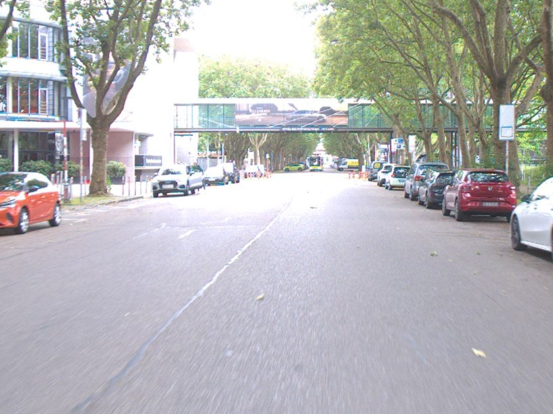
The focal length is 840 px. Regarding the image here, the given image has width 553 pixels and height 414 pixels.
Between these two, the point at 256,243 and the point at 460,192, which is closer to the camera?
the point at 256,243

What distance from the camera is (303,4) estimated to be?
4229 cm

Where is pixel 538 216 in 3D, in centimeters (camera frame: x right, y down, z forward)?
(460, 17, 1444)

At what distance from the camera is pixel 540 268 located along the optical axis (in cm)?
1302

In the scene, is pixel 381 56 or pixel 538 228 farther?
pixel 381 56

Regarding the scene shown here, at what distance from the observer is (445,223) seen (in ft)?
75.0

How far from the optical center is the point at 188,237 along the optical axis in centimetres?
1849

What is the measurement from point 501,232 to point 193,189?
1079 inches

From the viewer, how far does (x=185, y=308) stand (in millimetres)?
9140

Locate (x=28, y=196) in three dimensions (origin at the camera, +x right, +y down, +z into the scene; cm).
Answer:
(-598, -27, 2100)

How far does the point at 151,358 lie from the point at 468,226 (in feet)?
53.3

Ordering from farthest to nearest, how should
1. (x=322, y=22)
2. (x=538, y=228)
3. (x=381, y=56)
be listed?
(x=381, y=56) → (x=322, y=22) → (x=538, y=228)

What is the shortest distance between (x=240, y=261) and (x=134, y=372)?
7267mm

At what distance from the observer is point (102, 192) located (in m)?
41.8

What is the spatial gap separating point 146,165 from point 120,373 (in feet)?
234

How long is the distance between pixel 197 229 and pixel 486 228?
23.8 feet

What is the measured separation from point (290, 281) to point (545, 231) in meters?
5.26

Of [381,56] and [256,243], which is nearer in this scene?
[256,243]

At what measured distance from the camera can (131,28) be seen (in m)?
46.4

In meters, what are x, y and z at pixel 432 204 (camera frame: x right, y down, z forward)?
(5.78, -0.07, 30.84)

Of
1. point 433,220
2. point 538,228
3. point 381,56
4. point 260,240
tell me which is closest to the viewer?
point 538,228

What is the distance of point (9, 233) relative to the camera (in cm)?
2160

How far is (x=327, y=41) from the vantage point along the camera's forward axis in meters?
51.6
